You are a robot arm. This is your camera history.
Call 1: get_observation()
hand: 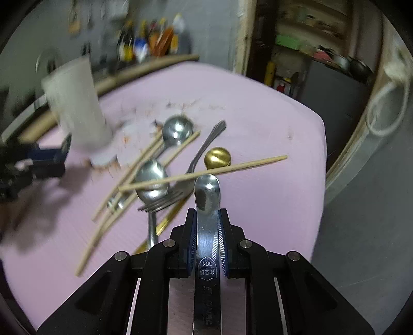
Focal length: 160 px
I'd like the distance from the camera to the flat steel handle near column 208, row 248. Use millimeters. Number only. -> 105
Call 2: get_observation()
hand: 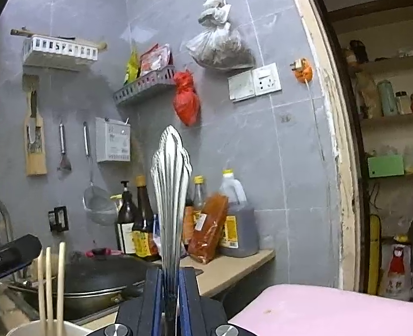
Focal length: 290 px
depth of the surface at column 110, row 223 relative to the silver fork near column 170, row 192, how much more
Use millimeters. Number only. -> 834
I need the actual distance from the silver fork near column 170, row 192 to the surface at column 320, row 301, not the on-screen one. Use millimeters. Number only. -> 397
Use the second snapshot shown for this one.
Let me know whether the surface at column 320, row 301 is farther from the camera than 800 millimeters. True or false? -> false
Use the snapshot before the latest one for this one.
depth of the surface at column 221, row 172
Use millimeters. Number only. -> 163
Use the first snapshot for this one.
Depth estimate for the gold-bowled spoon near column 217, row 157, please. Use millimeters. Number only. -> 164
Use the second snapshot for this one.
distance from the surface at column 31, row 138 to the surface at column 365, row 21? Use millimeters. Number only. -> 2225
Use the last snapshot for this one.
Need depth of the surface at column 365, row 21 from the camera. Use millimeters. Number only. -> 1704
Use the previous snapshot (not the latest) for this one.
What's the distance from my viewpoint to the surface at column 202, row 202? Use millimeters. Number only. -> 127
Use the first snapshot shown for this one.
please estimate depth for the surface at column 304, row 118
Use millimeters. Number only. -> 267
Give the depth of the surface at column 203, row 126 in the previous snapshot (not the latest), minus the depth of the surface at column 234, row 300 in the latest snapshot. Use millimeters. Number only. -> -678
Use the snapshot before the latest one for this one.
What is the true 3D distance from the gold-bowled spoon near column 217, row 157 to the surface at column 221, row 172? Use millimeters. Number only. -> 16
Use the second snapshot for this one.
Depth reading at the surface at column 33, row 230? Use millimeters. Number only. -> 753
